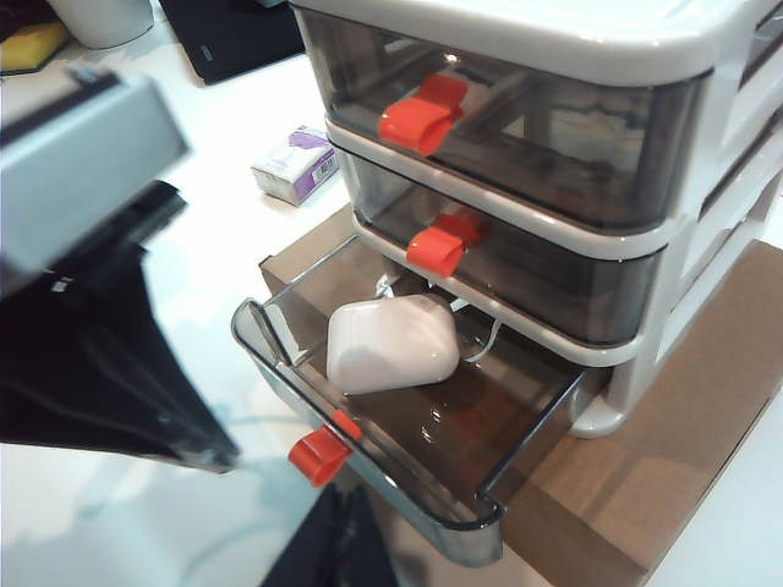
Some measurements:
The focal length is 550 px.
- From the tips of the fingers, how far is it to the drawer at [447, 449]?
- 13.7 cm
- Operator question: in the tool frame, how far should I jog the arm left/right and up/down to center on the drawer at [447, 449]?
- 2.7 cm right / 9.1 cm down
